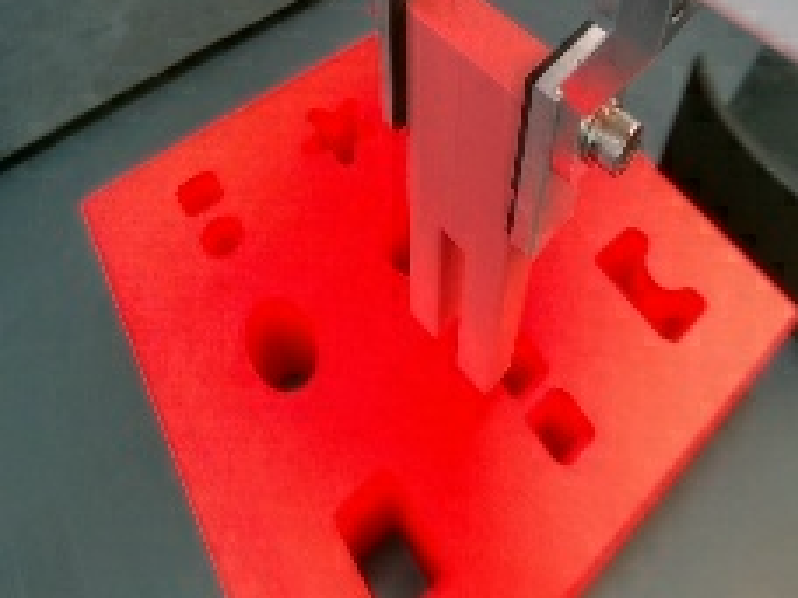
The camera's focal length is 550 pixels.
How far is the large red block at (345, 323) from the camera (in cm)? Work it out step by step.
Actual size: about 23.1 cm
Opposite edges: (169, 153), (596, 567)
Size in pixels = sqrt((596 - 169)^2 + (567 - 153)^2) = 595 px
Depth = focal length * actual size / size in pixels = 550 * 23.1 / 595 = 21.4 cm
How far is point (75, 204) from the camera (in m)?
0.315
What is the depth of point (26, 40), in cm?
32.4
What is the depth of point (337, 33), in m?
0.391
